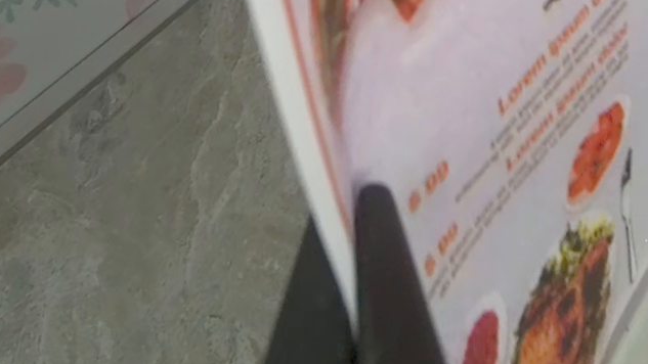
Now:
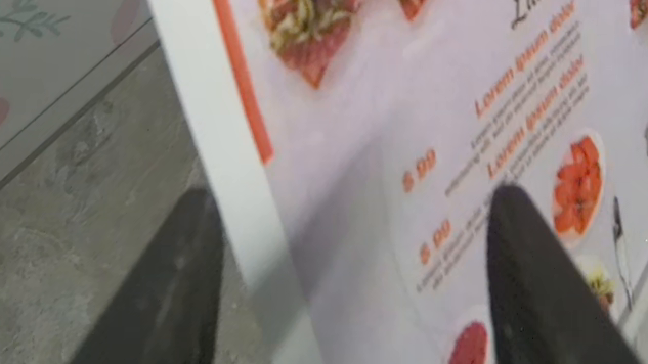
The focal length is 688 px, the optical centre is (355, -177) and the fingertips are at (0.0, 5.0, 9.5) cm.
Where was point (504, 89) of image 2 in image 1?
[534, 79]
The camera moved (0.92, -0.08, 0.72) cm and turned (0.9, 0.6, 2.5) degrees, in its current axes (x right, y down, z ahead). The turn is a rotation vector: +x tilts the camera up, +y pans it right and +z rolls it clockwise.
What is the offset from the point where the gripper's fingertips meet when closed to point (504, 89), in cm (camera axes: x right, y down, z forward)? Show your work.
Same point in image 1: (534, 79)
Lens distortion: small
With the camera's turn undone = (534, 79) rotated by (-0.9, -0.6, -2.5) degrees = (539, 83)
Parallax in x = 539 - 504 = 35 px
Pixels from centre = 539 - 355 = 184 px
Depth = (focal length * move right - pixels from centre * move ahead) / parallax = (688 * 0.92 - 184 * 0.72) / 35 = (632.96 - 132.48) / 35 = 500.48 / 35 = 14.3 cm
Right of the camera ≈ 3.1 cm
Down from the camera ≈ 5.2 cm
From the fingertips = (right, down, depth) - fingertips = (3.1, 5.2, 14.3) - (0.0, 5.0, 9.5) = (3.1, 0.2, 4.8) cm
Between the fingers? no
